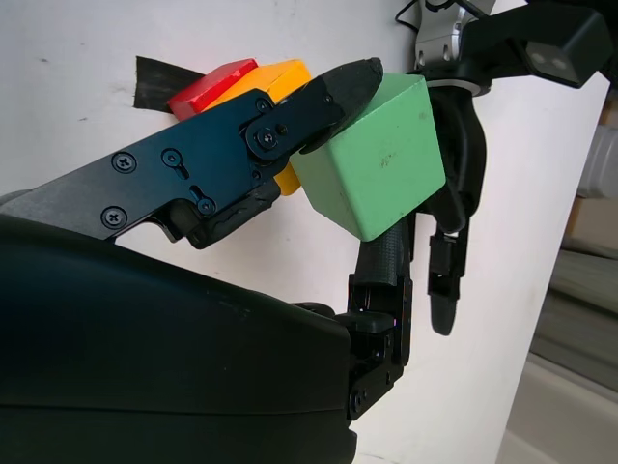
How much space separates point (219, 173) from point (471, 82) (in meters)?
0.225

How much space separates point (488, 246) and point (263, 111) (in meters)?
0.484

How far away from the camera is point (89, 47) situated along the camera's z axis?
207 mm

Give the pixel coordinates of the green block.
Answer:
(371,160)

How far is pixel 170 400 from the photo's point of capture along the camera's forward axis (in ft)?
0.189

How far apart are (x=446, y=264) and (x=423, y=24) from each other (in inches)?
7.14

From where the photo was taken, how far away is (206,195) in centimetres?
8.1

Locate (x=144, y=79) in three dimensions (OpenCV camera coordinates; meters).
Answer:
(-0.104, -0.092, 0.227)

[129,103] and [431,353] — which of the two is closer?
[129,103]

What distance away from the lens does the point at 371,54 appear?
0.324 meters

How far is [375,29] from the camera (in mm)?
320

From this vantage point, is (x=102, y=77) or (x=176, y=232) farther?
(x=102, y=77)

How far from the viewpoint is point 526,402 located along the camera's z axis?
3.376ft

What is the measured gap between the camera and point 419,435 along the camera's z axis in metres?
0.525

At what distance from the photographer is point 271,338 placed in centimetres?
7.3

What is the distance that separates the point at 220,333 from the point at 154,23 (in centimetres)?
22.6

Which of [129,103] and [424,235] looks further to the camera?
[424,235]

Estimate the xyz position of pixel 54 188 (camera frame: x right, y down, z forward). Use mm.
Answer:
(-44, -8, 63)

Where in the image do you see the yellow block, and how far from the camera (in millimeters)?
(287,74), 174 millimeters
